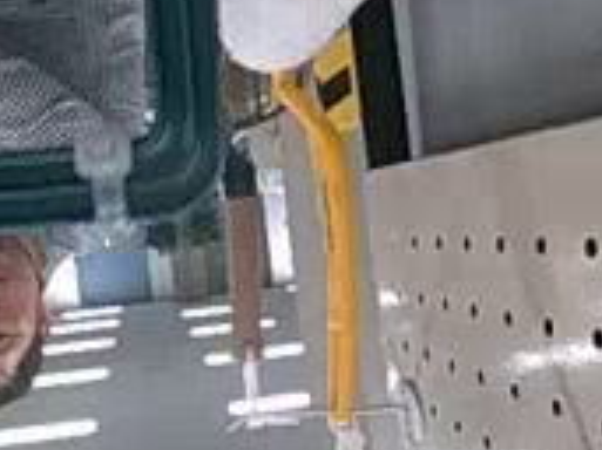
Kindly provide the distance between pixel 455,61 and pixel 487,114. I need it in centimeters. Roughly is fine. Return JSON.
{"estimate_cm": 4}
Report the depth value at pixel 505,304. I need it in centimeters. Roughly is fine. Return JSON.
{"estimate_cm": 31}
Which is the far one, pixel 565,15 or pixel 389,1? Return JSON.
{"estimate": "pixel 389,1"}
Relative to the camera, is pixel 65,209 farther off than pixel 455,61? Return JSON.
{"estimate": false}
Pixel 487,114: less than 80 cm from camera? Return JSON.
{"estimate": true}
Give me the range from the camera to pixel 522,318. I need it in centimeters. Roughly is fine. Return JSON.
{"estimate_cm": 30}
